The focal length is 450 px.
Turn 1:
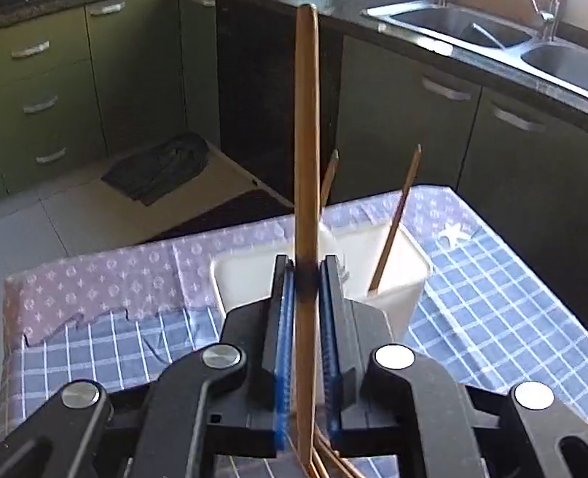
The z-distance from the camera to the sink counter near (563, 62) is 98.2 cm.
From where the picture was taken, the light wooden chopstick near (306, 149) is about 13.5 cm away.
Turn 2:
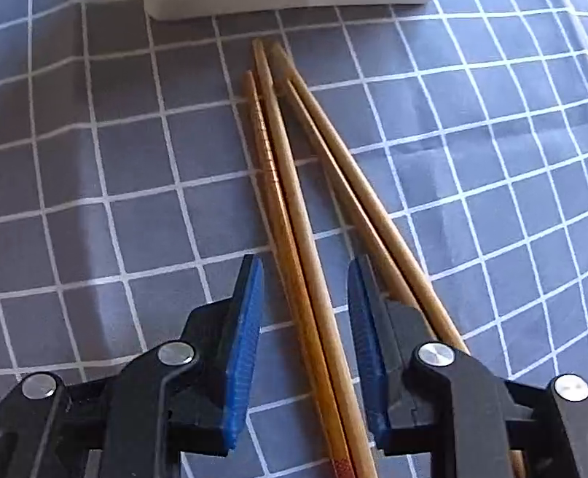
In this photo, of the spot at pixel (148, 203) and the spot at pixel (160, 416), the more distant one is the spot at pixel (148, 203).
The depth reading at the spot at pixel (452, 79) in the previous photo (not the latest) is 87.9 cm.
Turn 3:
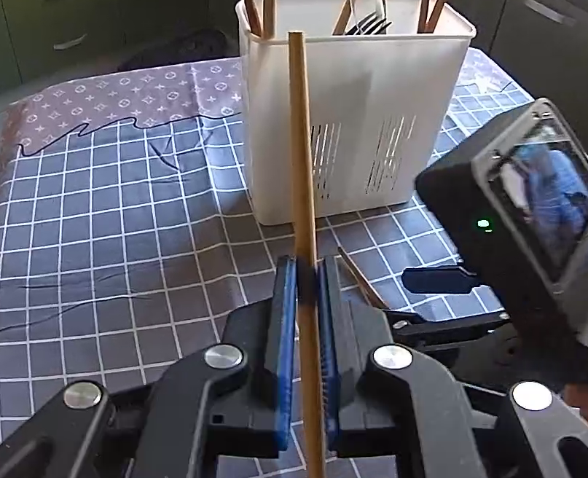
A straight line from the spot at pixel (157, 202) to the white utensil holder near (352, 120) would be 17.2 cm long.
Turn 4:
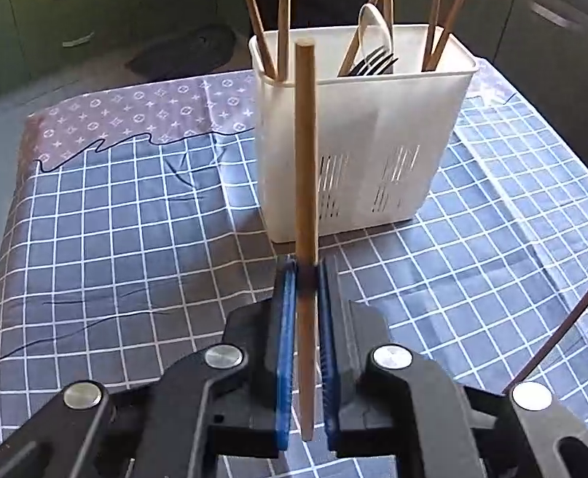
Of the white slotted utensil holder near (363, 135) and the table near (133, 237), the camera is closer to the white slotted utensil holder.
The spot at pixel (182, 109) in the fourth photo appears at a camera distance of 46.2 cm.
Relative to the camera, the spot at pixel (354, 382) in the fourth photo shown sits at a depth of 8.5 cm.
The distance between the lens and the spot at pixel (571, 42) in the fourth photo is 70.1 cm.
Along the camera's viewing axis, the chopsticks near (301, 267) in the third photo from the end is 15.6 cm out.
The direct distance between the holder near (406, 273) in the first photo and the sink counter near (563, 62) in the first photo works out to 104.8 cm.
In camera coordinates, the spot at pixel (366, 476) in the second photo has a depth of 15.1 cm.
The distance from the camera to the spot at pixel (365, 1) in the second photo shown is 16.8 cm.
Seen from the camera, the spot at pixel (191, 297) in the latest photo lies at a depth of 33.2 cm.
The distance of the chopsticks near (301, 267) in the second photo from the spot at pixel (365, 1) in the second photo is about 11.3 cm.
